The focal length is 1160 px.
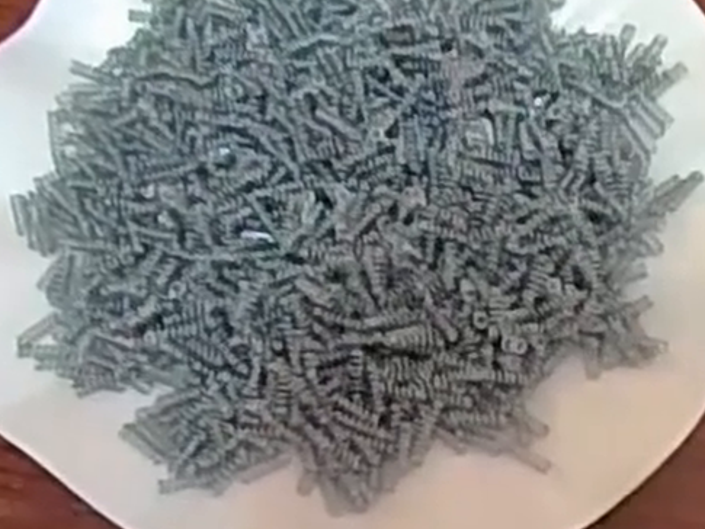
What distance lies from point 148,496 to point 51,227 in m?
0.070

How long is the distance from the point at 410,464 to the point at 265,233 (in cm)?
6.6

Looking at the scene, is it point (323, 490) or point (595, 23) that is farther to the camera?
point (595, 23)

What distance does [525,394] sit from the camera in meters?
0.261

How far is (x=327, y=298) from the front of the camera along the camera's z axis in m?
0.270

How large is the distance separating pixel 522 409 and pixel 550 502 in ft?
0.073

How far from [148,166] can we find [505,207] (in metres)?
0.086

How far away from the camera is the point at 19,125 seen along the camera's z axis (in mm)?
285

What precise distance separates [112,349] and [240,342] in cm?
2.8

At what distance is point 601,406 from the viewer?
25.7cm

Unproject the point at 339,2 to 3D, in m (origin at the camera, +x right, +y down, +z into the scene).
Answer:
(-0.003, -0.067, 0.300)

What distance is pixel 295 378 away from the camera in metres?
0.262

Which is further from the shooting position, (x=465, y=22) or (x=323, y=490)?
(x=465, y=22)

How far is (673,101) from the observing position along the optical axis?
284 mm

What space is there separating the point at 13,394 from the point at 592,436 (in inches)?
5.03

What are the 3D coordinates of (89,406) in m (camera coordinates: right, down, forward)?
(-0.058, 0.031, 0.256)

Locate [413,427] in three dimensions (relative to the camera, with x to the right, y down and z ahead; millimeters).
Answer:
(14, 37, 258)

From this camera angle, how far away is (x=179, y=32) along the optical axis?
29.5 centimetres

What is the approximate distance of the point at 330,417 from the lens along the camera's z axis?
10.17 inches

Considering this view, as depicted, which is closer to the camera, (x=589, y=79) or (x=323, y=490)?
(x=323, y=490)

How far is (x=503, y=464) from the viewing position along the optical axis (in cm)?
25.5
